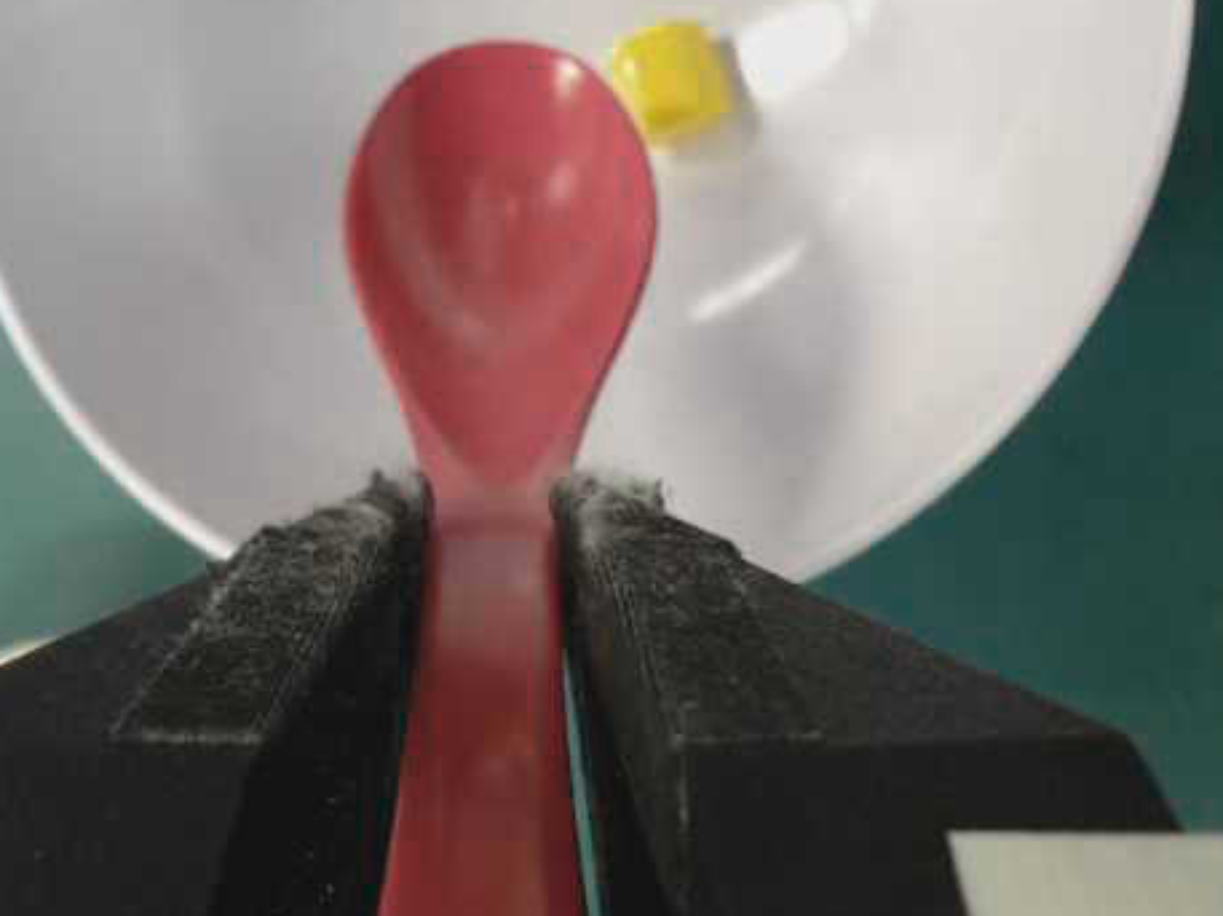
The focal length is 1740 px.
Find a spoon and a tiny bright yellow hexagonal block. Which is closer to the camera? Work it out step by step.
Spoon: at (493, 223), depth: about 16.9 cm
Tiny bright yellow hexagonal block: at (667, 65), depth: about 23.3 cm
Comparison: 16.9 < 23.3
Closer to the camera: spoon
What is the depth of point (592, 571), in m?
0.119
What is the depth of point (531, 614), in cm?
13.4
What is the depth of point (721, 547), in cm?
12.4
